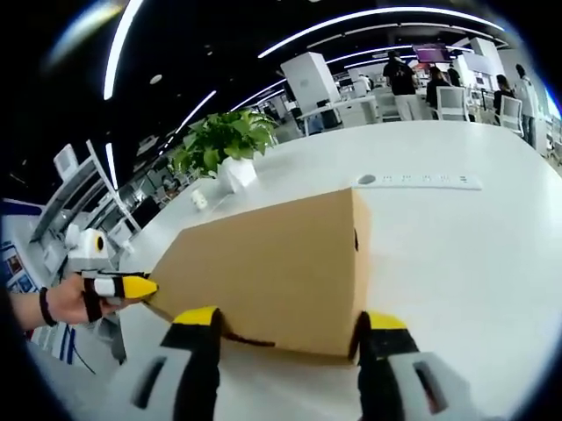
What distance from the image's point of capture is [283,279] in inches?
4.37

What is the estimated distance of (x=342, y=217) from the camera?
13.4 cm

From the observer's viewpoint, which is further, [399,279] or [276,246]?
[399,279]

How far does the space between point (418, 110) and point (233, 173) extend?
258.7 cm

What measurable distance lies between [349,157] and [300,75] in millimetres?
5281

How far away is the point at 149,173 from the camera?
4621 millimetres

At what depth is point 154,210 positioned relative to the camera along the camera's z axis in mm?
2131

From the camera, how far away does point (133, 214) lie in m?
1.843

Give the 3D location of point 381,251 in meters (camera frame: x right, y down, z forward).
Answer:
(0.119, 0.033, 0.214)

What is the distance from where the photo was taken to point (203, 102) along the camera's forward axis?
4.039 m

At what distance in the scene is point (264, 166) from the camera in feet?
2.590

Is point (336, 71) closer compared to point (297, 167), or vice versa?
point (297, 167)

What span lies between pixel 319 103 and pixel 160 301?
17.665ft

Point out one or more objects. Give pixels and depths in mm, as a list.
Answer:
- power strip (420, 181): 282 mm
- potted plant (223, 145): 514 mm

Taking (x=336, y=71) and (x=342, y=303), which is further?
(x=336, y=71)

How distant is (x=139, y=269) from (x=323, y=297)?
746 millimetres

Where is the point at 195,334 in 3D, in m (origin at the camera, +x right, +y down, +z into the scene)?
(-0.047, 0.055, 0.073)

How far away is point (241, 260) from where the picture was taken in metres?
0.142
